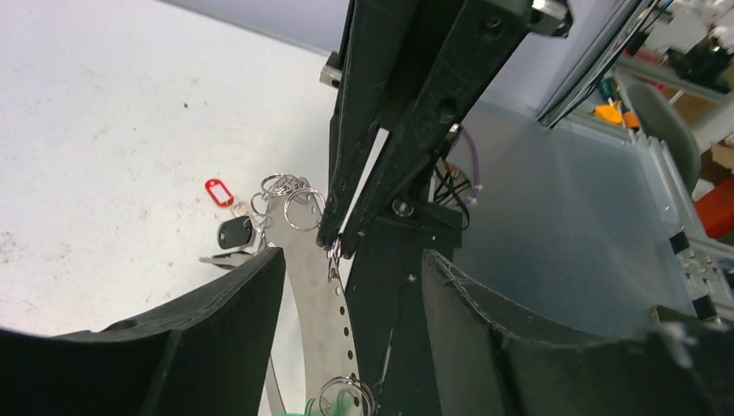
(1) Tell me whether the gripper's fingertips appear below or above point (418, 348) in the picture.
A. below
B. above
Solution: B
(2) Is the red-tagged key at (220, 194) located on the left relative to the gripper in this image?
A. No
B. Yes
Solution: B
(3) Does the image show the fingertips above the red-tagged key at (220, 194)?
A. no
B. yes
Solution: A
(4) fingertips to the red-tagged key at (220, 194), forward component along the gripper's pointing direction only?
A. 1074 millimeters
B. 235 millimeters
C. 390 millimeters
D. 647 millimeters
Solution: B
